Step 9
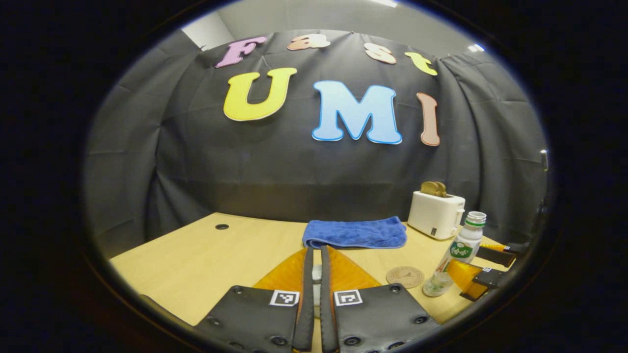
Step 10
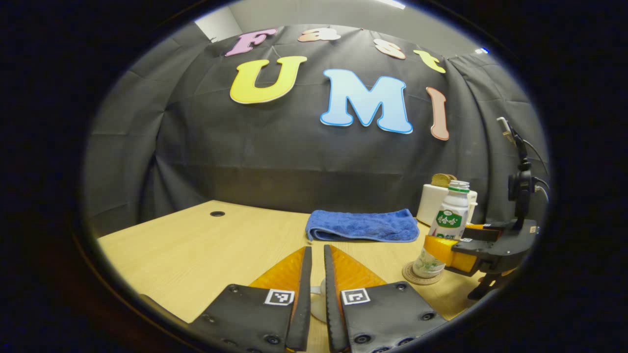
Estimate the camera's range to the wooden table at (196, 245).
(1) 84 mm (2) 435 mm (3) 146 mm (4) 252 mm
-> (4) 252 mm
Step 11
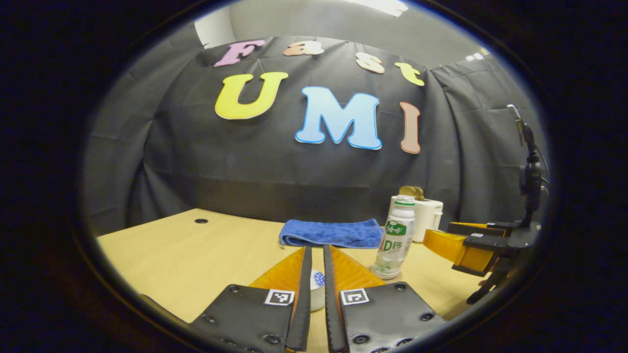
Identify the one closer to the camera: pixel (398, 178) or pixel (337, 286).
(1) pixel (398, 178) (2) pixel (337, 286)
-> (2) pixel (337, 286)
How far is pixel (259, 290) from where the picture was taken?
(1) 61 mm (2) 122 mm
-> (1) 61 mm
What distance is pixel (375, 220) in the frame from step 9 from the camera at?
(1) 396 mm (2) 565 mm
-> (2) 565 mm
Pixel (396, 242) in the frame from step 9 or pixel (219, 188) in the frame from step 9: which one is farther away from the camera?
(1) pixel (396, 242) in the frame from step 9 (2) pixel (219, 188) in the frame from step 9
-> (2) pixel (219, 188) in the frame from step 9
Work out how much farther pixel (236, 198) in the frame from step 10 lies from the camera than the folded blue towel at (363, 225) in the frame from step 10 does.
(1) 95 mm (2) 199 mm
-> (2) 199 mm
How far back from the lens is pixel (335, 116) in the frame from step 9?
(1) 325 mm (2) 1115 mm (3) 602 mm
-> (3) 602 mm
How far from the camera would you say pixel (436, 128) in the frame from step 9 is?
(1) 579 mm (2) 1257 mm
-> (1) 579 mm
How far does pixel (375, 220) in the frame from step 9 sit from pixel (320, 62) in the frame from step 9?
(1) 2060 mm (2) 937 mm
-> (2) 937 mm
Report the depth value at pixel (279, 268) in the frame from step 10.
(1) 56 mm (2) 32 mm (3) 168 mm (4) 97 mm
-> (4) 97 mm
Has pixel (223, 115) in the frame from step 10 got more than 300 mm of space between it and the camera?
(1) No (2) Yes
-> (2) Yes
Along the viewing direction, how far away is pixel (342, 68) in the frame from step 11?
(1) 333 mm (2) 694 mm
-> (2) 694 mm
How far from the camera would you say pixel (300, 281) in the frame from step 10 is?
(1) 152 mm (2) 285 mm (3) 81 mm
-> (3) 81 mm
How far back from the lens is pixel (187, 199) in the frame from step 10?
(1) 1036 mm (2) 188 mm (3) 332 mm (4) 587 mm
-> (4) 587 mm
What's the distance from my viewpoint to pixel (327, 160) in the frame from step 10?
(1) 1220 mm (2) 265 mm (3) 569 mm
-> (3) 569 mm
